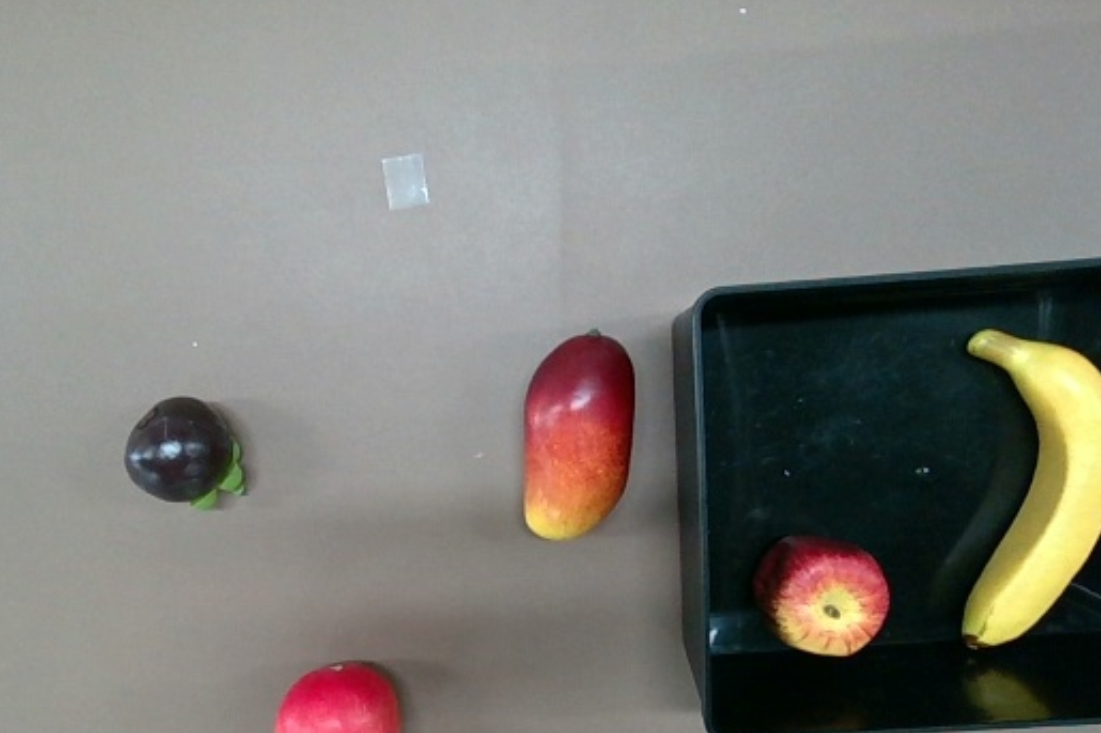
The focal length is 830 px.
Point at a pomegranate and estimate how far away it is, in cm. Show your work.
Pixel: (338, 729)
Endpoints: (274, 731), (402, 731)
Span in pixels = 402 − 274 = 128 px
Real span ≈ 7.7 cm
Distance from the camera = focal length × real span / span in pixels = 830 × 7.7 / 128 = 49.9 cm
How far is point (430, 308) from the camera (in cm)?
50.2
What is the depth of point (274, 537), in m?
0.531
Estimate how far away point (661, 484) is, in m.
0.517
